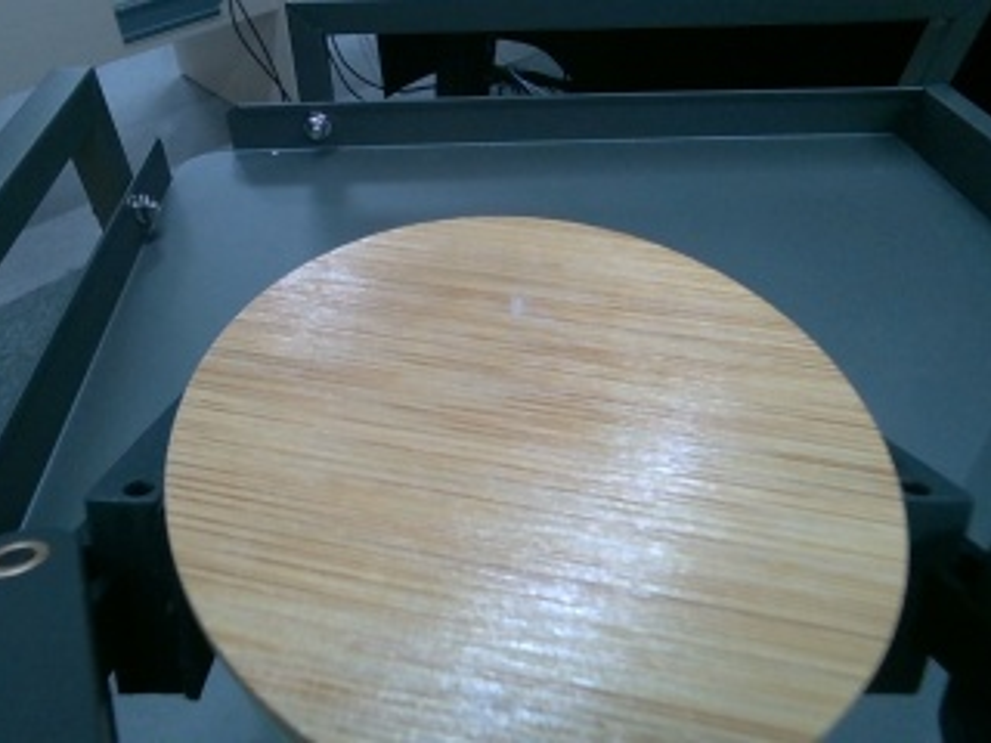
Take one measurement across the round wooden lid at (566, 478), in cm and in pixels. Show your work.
Physical size: about 7.3 cm
Endpoints: (168, 478), (893, 478)
Size in pixels = 893 - 168 = 725 px
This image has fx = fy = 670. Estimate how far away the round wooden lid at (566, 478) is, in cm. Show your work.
Depth = focal length * physical size / size in pixels = 670 * 7.3 / 725 = 6.7 cm
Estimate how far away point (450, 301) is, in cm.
8.2
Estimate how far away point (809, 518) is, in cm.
6.3
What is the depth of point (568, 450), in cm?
6.8
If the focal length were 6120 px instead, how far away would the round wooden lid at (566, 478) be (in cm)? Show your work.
Depth = focal length * physical size / size in pixels = 6120 * 7.3 / 725 = 61.6 cm
